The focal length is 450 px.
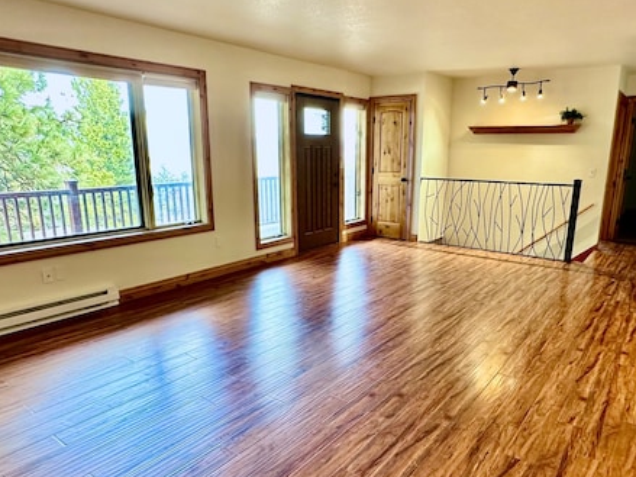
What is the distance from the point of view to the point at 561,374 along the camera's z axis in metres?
2.79

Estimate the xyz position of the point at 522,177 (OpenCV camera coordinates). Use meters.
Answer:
(3.19, -0.93, 6.97)

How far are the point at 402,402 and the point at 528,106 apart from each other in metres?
5.85

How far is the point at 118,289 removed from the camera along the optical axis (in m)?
4.24

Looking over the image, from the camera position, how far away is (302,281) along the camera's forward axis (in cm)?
490

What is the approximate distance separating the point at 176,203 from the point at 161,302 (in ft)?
3.63

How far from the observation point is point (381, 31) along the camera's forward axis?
14.0ft

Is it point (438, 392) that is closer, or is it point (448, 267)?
point (438, 392)

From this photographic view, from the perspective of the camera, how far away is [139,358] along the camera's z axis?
3134mm

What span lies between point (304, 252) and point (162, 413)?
3.93 m

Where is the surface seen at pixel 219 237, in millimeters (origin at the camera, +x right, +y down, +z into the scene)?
(-1096, -5, 5131)

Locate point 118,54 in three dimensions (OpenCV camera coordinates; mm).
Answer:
(-1728, -1588, 4094)

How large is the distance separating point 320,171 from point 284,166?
643 mm

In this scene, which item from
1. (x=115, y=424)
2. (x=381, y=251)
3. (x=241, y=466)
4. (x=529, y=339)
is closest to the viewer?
(x=241, y=466)

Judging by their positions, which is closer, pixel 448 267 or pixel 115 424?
pixel 115 424

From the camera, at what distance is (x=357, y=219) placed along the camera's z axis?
743 cm

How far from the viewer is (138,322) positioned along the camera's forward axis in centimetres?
380

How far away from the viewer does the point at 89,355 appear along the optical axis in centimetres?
320

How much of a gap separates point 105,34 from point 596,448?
458cm

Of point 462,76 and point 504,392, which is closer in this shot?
point 504,392

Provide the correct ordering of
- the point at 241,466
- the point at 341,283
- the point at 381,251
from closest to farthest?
the point at 241,466
the point at 341,283
the point at 381,251

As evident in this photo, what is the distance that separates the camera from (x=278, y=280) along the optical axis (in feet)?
16.3

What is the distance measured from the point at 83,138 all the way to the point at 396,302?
3.13 meters
